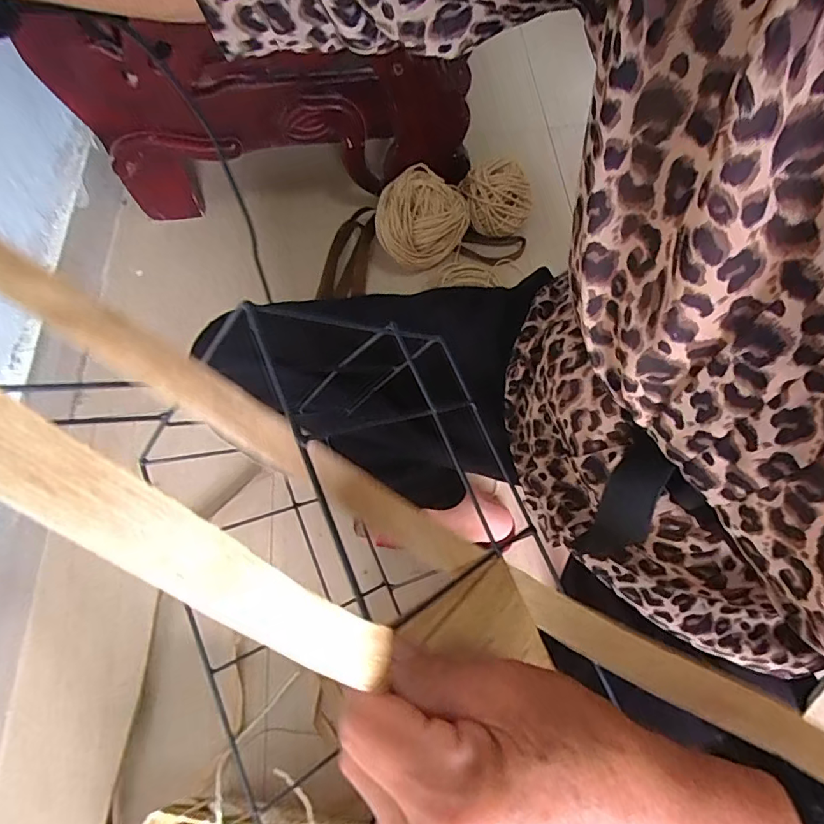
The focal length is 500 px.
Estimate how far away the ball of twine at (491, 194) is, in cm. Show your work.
Edge pixels: (496, 160), (496, 238)
Physical size ~ 15.7 cm
Size in the image = 238 - 160 = 78 px
Distance = focal length * physical size / size in the image = 500 * 15.7 / 78 = 100.6 cm
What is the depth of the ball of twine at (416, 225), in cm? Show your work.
Edge pixels: (453, 185), (390, 258)
Physical size ~ 18.6 cm
Size in the image = sqrt((453 - 390)**2 + (258 - 185)**2) = 96 px
Distance = focal length * physical size / size in the image = 500 * 18.6 / 96 = 96.9 cm
